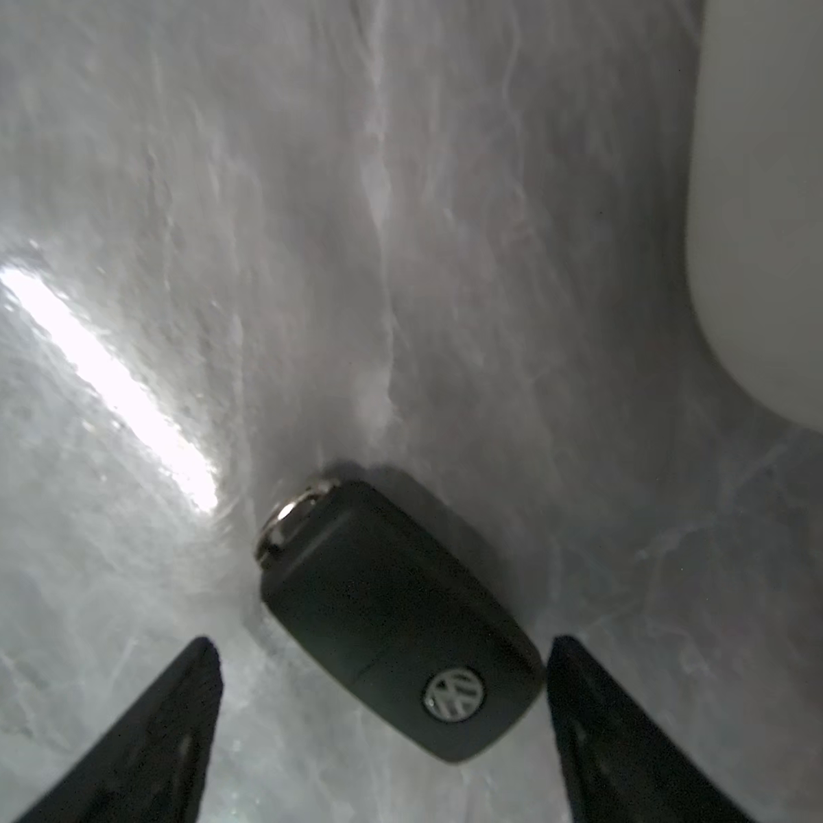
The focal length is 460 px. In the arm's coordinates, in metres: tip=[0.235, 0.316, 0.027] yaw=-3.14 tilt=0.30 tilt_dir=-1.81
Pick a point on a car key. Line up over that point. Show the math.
Car key: at (394, 620)
Going straight down, the gripper lands at: (368, 664)
Error right in the picture ~ 0.005 m
Error up in the picture ~ 0.010 m
Picture right, in the arm's axes = (cos(yaw), sin(yaw)) = (cos(-3.14), sin(-3.14)) = (-1.000, -0.002)
Picture up, in the arm's axes = (-sin(yaw), cos(yaw)) = (0.002, -1.000)
Move = error right * picture right + error up * picture up = 0.005 * (-1.000, -0.002) + 0.010 * (0.002, -1.000) = (-0.005, -0.010) m
New position = tip + move = (0.235, 0.316) + (-0.005, -0.010) = (0.230, 0.306) m
Length of the move = sqrt((-0.005)**2 + (-0.010)**2) = 0.011 m
Lined up to begin with (within 0.02 m)? 0.011 < 0.02, so yes
